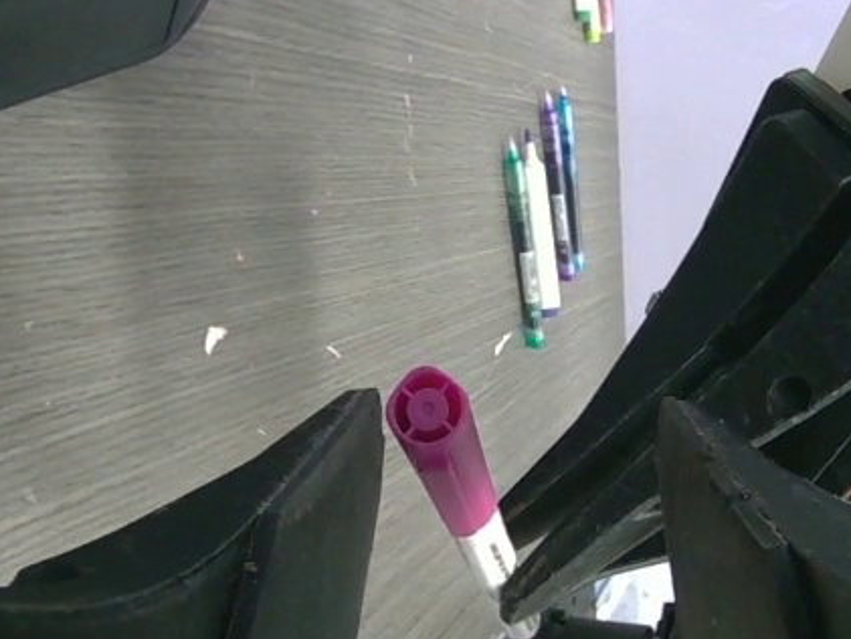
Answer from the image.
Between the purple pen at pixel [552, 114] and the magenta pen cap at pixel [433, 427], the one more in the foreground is the magenta pen cap.
